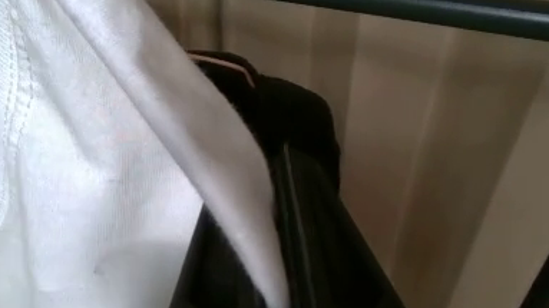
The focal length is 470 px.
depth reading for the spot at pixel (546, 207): 58.5 centimetres.
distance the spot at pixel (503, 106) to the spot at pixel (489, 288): 29.3 centimetres.
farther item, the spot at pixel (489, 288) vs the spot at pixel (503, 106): The spot at pixel (489, 288).
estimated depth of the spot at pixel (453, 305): 74.3 centimetres.
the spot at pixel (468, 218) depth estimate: 64.7 centimetres.
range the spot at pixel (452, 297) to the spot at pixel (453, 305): 1.8 centimetres.
